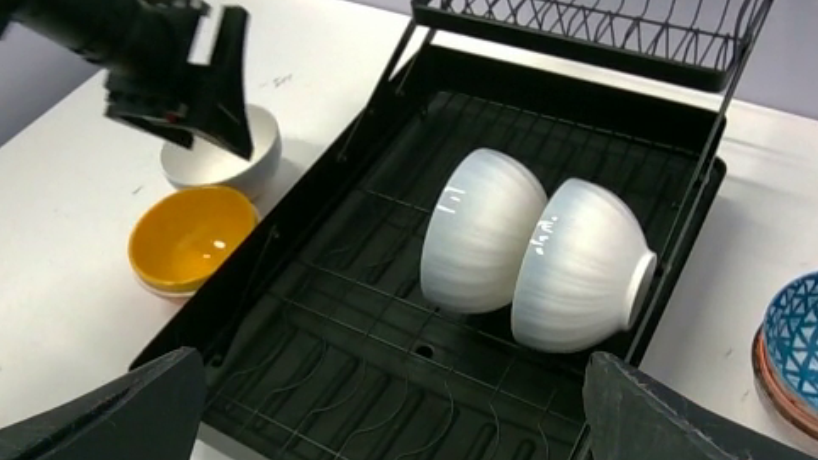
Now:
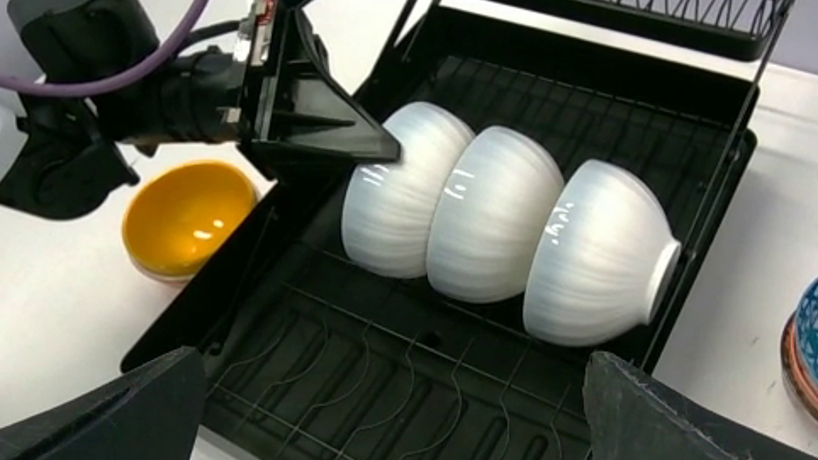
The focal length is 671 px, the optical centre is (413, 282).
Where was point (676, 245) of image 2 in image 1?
[652, 256]
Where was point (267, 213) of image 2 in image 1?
[268, 231]
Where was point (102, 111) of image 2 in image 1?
moved
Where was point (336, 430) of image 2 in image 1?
[334, 434]
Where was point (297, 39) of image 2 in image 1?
moved
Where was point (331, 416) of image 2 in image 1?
[328, 423]
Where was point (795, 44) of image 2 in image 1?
[762, 85]
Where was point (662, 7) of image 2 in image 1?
[636, 46]
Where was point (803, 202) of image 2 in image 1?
[771, 225]
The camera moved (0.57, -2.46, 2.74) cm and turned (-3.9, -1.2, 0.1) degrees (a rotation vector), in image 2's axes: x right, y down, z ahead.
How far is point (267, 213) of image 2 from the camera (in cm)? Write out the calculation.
In image 1: (268, 231)
Lens distortion: small
Corrected for the turn = (268, 231) rotated by (3.9, 1.2, -0.1) degrees = (281, 185)
Shift in y = 185 − 213 = -28 px
Pixels from centre = 185 − 282 = -97 px
Depth = (focal length × move down − pixels from centre × move ahead) / shift = (671 × (-2.46) − (-97) × 2.74) / (-28) = (-1650.66 − (-265.78)) / (-28) = -1384.88 / (-28) = 49.5 cm
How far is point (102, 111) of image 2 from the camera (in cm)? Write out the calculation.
In image 1: it moved, so can't triangulate
Depth by eye ≈ 42.8 cm
